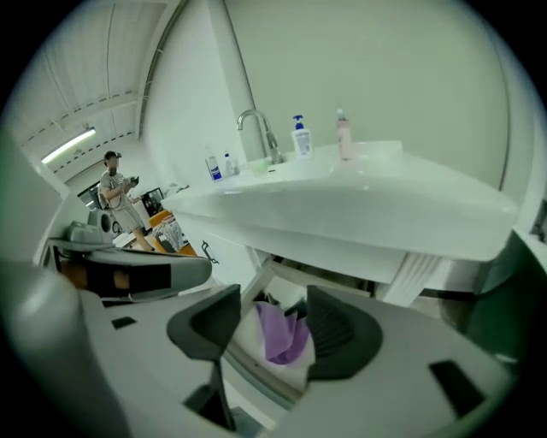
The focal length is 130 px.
> Which object lies further away from the lens, the surface at [226, 209] or the surface at [162, 161]?
surface at [162, 161]
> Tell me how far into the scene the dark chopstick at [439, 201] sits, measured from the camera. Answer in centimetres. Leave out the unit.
Not in the image.
> What distance is the surface at [190, 156] from the camera at (centimetres)? Leave out the unit.
109
